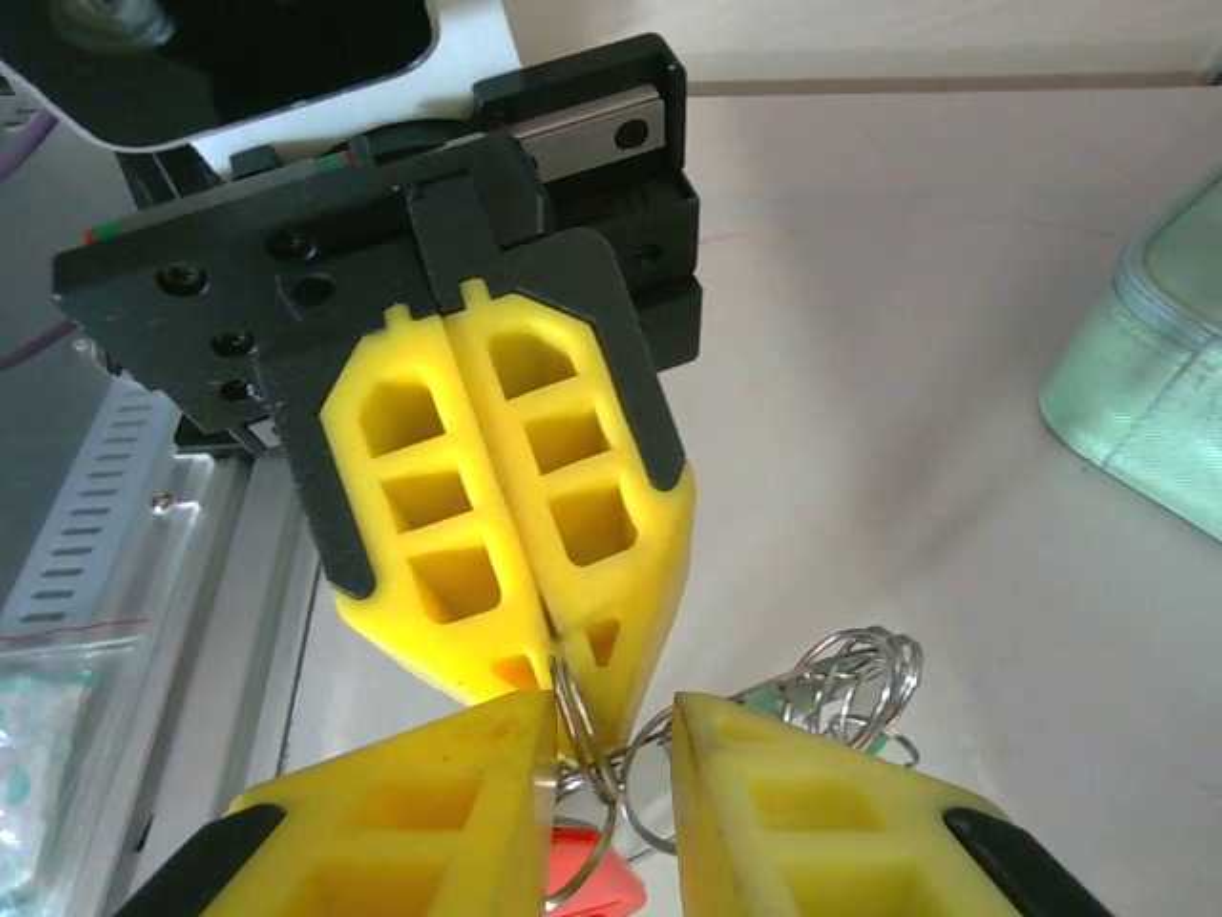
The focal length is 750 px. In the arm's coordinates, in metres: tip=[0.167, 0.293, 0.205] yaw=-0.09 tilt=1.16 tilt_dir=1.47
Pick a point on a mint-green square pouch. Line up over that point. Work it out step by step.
Mint-green square pouch: pixel (1131, 400)
Where the gripper would land: (617, 734)
Error right in the picture: about 0.236 m
Error up in the picture: about 0.204 m
Picture right, in the arm's axes = (cos(yaw), sin(yaw)) = (cos(-0.09), sin(-0.09)) = (0.996, -0.090)
Picture up, in the arm's axes = (-sin(yaw), cos(yaw)) = (0.090, 0.996)
Move = error right * picture right + error up * picture up = 0.236 * (0.996, -0.090) + 0.204 * (0.090, 0.996) = (0.253, 0.182) m
Target = tip + move = (0.167, 0.293) + (0.253, 0.182) = (0.420, 0.475) m
Distance to move = sqrt(0.253^2 + 0.182^2) = 0.312 m
Already lined up (within 0.02 m)? 0.312 >= 0.02, so no
